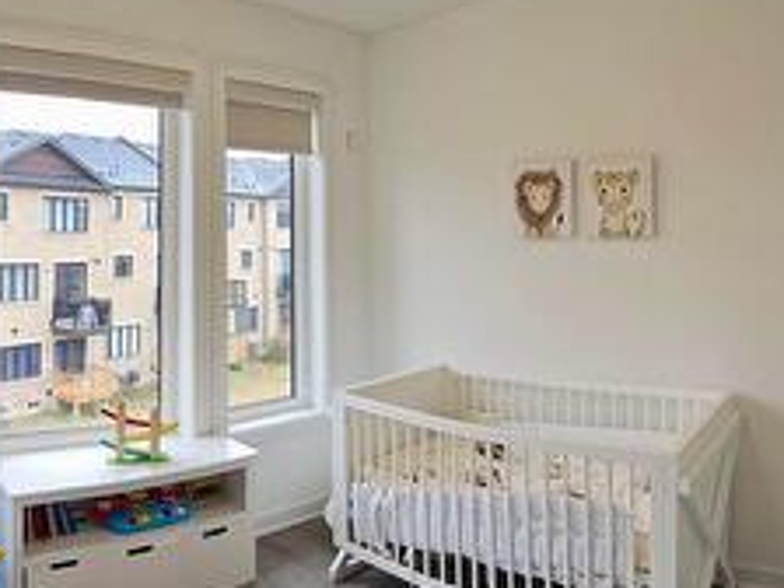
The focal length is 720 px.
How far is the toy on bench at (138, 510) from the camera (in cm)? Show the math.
Edges: (95, 519), (192, 504)
True span ~ 37.7 cm
Span in pixels = sqrt((192 - 95)**2 + (519 - 504)**2) = 98 px
Depth = focal length * true span / span in pixels = 720 * 37.7 / 98 = 277.0 cm
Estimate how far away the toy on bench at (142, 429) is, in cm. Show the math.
Edges: (109, 429), (173, 429)
True span ~ 25.6 cm
Span in pixels = 173 - 109 = 64 px
Depth = focal length * true span / span in pixels = 720 * 25.6 / 64 = 288.0 cm
